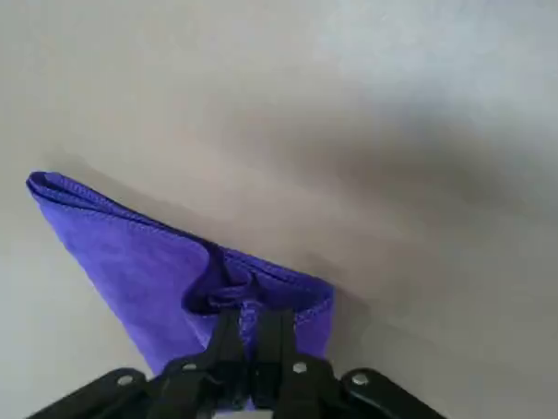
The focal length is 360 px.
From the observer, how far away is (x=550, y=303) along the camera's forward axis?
0.161 meters

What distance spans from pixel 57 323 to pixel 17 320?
5.2 centimetres

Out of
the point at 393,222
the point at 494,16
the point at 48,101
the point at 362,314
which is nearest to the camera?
the point at 494,16

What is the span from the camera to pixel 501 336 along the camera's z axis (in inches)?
6.81

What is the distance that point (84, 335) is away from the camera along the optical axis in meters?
0.286

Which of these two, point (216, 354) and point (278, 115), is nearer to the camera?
point (216, 354)

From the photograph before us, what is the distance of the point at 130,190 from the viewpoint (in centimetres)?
22.5

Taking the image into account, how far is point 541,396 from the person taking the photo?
0.175m

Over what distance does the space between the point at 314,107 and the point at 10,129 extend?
0.216 metres

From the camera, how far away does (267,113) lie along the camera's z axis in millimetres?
180

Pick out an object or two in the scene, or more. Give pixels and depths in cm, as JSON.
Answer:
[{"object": "towel", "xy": [158, 257], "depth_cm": 22.8}]

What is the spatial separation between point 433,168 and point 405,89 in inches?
1.46

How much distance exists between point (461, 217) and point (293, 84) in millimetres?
100

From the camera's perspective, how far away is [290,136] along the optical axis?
0.590 feet

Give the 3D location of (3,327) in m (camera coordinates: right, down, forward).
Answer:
(-0.254, 0.108, 0.324)

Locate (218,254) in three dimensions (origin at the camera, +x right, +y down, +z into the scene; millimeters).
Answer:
(-37, 27, 214)

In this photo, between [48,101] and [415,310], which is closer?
[415,310]

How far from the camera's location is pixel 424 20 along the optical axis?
147mm
